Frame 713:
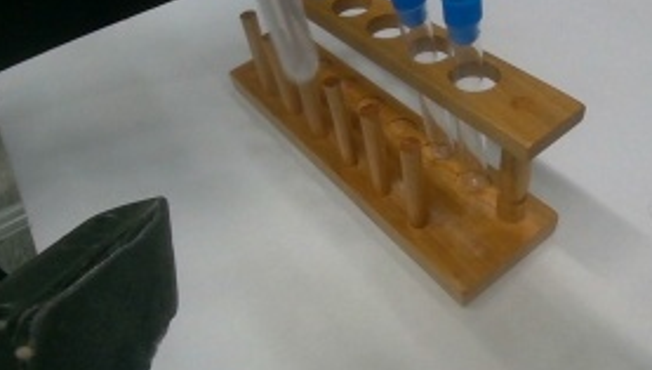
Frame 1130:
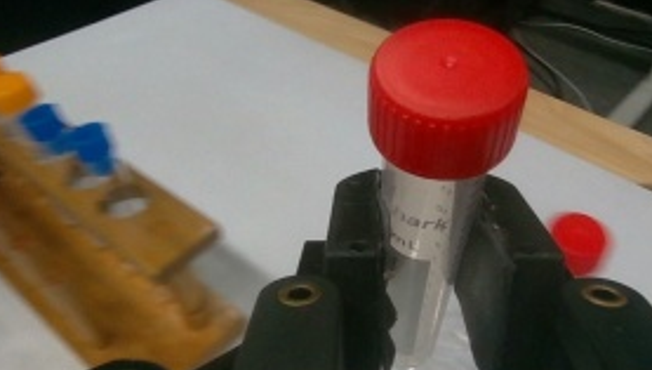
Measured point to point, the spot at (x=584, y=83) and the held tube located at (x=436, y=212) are 172 centimetres apart.
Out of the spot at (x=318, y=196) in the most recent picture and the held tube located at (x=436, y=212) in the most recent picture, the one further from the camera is the spot at (x=318, y=196) in the most recent picture.
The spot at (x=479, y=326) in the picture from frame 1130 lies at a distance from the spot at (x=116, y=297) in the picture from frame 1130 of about 25 centimetres.
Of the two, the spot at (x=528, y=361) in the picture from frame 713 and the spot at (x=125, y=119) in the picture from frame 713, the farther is the spot at (x=125, y=119) in the picture from frame 713.
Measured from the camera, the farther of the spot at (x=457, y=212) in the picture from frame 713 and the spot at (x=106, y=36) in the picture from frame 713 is the spot at (x=106, y=36) in the picture from frame 713.
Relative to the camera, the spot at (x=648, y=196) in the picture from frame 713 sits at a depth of 26 centimetres.
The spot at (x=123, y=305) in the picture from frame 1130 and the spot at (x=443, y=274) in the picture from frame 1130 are 25 centimetres apart.
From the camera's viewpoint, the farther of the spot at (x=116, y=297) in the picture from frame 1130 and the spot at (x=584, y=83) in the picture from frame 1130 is the spot at (x=584, y=83) in the picture from frame 1130.
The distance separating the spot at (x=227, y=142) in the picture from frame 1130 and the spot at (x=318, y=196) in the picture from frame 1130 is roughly 10 centimetres.
